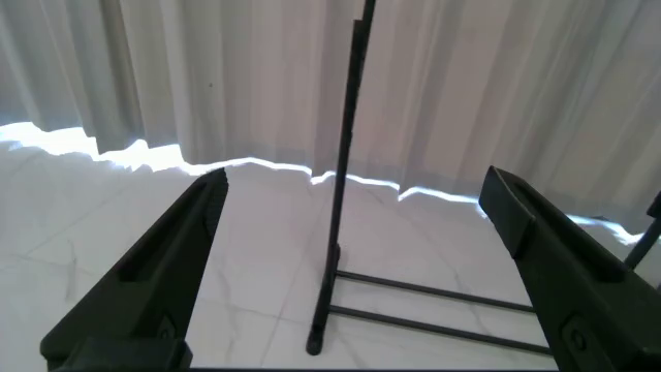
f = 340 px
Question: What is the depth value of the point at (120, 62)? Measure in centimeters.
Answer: ~148.9 centimeters

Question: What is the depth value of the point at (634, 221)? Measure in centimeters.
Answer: ~149.1 centimeters

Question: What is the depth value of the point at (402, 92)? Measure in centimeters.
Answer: ~145.4 centimeters

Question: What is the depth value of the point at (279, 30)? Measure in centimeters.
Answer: ~137.6 centimeters

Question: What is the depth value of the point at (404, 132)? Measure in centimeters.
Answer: ~152.1 centimeters

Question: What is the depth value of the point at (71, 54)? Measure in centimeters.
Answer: ~133.5 centimeters

